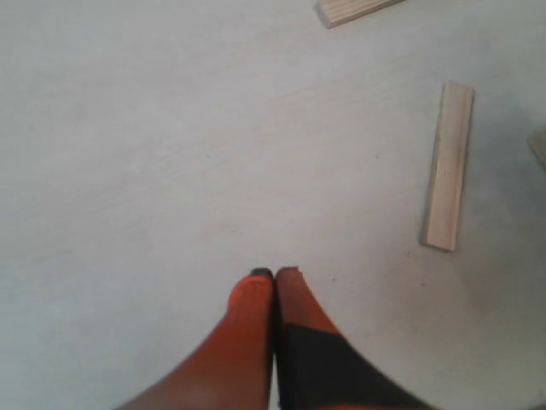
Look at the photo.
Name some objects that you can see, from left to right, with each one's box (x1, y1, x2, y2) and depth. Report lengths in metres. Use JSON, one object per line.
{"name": "wooden block", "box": [422, 82, 473, 251], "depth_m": 0.234}
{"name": "wooden block", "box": [529, 132, 546, 167], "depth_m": 0.269}

